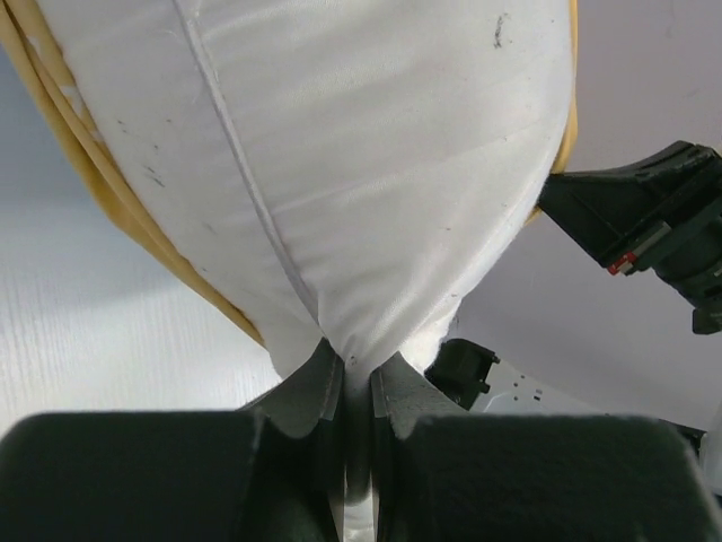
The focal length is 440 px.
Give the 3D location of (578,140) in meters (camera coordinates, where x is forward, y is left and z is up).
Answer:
(0.753, -0.368, 0.236)

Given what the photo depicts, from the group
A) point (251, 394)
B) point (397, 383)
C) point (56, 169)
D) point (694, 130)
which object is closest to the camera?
point (397, 383)

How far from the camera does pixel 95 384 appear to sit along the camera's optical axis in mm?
293

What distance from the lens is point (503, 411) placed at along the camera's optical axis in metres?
0.555

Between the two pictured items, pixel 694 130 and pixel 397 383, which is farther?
pixel 694 130

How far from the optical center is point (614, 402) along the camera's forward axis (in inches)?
31.91

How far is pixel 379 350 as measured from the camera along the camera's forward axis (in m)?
0.109

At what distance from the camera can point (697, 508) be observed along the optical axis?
30 mm

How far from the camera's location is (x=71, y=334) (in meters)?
0.275

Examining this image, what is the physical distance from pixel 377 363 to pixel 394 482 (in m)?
0.050

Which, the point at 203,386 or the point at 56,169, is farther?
the point at 203,386

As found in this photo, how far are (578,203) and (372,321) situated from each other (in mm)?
274

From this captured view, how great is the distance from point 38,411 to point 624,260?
40.4cm

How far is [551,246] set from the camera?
81.1 centimetres

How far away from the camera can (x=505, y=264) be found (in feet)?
2.816

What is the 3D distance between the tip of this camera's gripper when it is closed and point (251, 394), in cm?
31.2

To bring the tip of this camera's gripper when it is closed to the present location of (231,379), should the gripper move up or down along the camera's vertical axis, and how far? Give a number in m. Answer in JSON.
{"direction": "down", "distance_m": 0.075}

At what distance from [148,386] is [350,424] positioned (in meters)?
0.280

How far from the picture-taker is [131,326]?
1.013 feet

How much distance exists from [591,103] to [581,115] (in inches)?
0.92

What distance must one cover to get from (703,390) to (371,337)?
860mm

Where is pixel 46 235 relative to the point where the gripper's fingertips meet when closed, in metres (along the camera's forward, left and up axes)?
(0.104, 0.182, 0.042)

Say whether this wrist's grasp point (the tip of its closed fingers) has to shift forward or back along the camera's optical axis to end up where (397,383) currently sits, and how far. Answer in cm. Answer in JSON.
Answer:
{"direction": "back", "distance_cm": 5.8}

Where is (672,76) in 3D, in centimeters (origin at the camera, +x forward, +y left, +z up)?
(67.4, -47.7, 31.1)

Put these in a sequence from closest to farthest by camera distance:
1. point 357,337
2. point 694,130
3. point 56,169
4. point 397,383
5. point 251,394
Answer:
point 397,383 < point 357,337 < point 56,169 < point 251,394 < point 694,130

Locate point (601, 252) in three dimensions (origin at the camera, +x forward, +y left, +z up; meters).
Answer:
(0.335, -0.182, 0.020)

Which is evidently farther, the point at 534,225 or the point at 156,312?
the point at 534,225
